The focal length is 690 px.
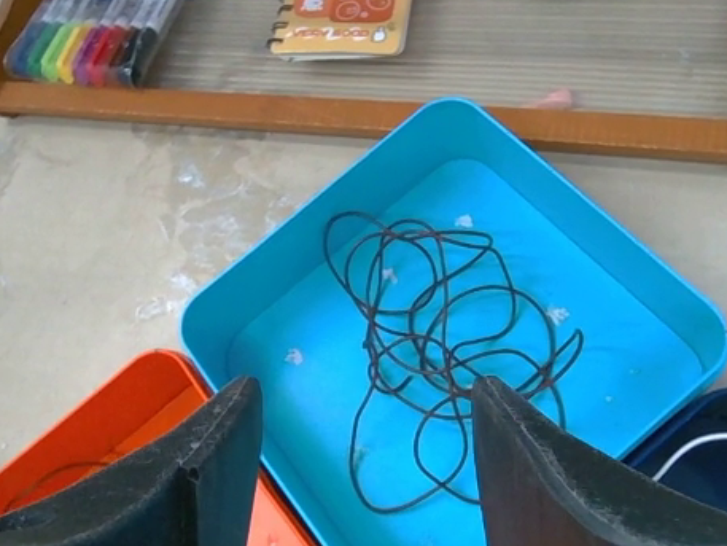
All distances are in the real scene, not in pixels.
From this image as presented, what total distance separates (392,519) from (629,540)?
279 mm

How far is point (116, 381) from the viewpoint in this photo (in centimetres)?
33.0

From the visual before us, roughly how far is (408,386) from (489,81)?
7.20 inches

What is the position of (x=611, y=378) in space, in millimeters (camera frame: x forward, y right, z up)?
(325, 118, -50)

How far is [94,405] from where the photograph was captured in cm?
33.1

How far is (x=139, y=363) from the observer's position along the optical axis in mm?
330

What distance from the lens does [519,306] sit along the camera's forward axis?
0.35 m

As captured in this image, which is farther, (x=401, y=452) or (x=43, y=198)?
(x=43, y=198)

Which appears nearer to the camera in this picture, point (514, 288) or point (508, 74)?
point (514, 288)

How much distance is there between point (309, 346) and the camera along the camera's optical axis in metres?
0.37

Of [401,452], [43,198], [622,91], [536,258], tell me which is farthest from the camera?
[43,198]

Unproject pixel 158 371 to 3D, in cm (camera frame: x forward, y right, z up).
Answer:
(34.4, -10.2, -4.9)

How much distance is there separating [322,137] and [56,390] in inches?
8.56

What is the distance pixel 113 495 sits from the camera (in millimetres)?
82

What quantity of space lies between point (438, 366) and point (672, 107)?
190 millimetres

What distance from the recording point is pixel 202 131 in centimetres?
45.4

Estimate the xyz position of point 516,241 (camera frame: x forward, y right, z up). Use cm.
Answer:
(36.7, 8.1, 1.6)

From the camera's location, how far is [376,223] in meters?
0.36

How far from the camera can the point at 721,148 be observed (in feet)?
1.10

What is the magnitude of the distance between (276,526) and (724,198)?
279 mm

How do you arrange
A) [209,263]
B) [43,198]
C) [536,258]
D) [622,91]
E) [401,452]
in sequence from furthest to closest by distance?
1. [43,198]
2. [209,263]
3. [622,91]
4. [536,258]
5. [401,452]

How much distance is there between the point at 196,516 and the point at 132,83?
1.321 ft

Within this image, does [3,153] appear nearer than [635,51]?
No
